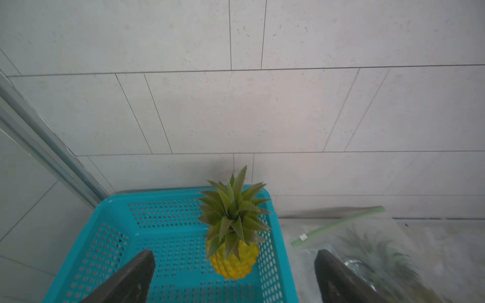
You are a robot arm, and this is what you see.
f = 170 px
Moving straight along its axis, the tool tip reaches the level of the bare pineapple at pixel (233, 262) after 0.102 meters.
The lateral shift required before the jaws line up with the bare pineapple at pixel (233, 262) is 0.003 meters to the left.
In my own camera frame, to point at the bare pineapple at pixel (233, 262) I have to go down.
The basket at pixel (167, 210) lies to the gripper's left.
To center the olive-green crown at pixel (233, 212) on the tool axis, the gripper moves 0.003 meters to the left and 0.081 meters down.
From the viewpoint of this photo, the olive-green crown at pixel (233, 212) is 0.235 meters away.
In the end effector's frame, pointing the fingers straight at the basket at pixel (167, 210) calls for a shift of 0.147 meters to the left and 0.172 meters down.
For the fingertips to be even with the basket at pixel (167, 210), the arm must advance 0.219 meters.
